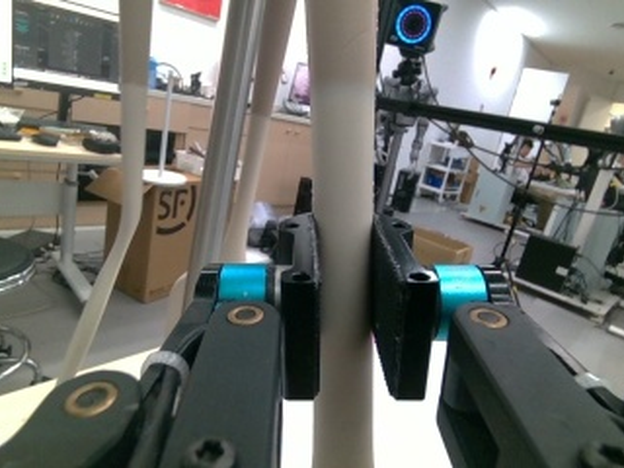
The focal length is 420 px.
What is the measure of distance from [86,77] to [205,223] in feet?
5.51

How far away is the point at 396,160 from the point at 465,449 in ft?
11.78

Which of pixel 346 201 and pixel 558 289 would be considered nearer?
pixel 346 201

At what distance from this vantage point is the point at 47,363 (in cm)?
133.5

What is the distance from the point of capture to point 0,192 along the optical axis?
157.7 centimetres

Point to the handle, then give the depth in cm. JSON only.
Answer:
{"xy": [344, 195], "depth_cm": 8.9}

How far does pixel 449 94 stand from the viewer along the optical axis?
4930 mm

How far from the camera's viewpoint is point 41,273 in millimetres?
1842

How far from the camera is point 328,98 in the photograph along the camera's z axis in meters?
0.09

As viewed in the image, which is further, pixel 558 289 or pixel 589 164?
pixel 589 164

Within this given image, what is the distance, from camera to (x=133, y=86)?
0.671 feet

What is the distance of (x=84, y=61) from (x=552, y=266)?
283.5cm

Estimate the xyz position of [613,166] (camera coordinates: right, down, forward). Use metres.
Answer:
(2.002, -0.448, 2.843)

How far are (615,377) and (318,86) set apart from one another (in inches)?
98.76

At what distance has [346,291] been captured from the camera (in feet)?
0.29

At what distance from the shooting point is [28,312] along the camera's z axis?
156.2cm

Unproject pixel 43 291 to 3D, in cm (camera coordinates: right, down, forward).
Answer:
(-111.9, 24.0, 172.9)

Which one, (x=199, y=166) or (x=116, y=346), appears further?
(x=199, y=166)
